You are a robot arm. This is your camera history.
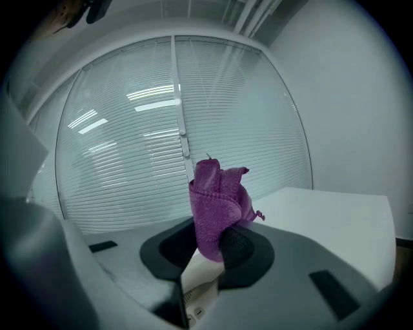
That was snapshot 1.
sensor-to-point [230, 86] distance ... 56.2 cm
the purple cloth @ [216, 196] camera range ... 8.2 cm
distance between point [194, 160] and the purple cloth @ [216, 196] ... 41.1 cm
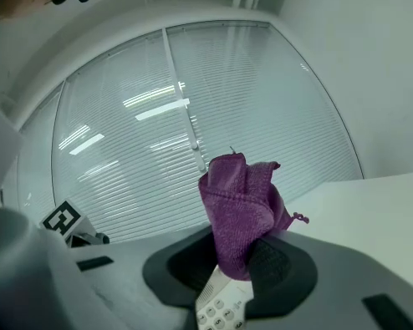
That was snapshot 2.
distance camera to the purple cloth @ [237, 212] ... 8.3 cm
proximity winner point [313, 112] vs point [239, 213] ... Point [239, 213]
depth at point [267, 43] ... 72.5 cm
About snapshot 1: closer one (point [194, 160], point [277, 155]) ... Point [194, 160]
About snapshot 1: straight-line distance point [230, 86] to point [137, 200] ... 90.3 cm
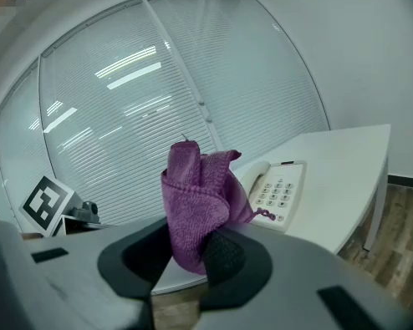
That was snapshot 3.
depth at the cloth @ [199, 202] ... 8.5 cm
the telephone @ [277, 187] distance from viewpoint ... 31.0 cm
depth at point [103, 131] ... 57.2 cm
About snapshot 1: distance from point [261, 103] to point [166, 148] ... 72.8 cm
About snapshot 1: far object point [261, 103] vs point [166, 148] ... Point [261, 103]
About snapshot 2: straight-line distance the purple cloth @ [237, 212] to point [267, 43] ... 133.1 cm
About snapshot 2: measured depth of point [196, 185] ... 59.1 cm
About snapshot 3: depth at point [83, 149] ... 55.3 cm
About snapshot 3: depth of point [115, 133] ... 59.1 cm
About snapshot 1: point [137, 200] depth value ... 41.3 cm
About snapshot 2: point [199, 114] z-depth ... 65.1 cm
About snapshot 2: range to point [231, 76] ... 68.2 cm
